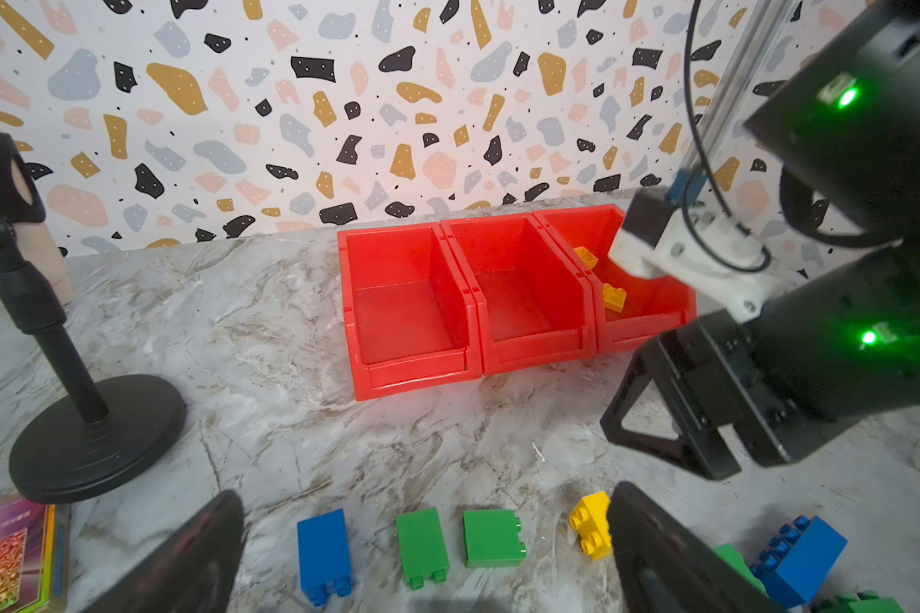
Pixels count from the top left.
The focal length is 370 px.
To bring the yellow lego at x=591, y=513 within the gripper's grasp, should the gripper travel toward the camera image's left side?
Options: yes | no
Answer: no
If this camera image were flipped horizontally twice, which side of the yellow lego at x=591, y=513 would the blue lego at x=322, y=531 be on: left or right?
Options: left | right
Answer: left
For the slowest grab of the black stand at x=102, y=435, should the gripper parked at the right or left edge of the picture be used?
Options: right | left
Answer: right
